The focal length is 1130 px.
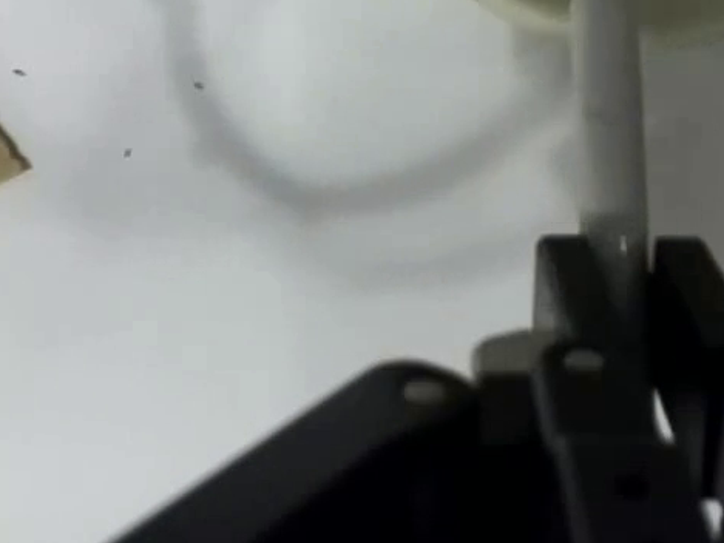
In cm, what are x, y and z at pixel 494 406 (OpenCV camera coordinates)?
(1.5, 1.5, 12.8)

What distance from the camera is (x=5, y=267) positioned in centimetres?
41.1

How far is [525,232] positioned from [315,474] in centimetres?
28.5

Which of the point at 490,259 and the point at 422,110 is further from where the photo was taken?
the point at 490,259

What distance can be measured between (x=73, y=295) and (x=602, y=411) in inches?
12.79

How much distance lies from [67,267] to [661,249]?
0.288m

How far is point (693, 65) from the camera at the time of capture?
343 millimetres

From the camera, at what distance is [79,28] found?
1.156ft

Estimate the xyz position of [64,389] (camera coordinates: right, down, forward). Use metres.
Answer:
(-0.114, 0.045, 0.446)

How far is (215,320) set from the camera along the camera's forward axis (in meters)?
0.419

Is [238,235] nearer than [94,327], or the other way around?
[238,235]

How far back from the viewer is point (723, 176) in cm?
36.6

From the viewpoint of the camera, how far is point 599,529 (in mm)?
93

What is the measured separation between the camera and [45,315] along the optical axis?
0.424 meters

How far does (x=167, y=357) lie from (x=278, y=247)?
0.225 feet

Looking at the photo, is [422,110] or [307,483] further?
[422,110]

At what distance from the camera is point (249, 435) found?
1.489 feet

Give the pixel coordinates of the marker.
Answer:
(610, 93)
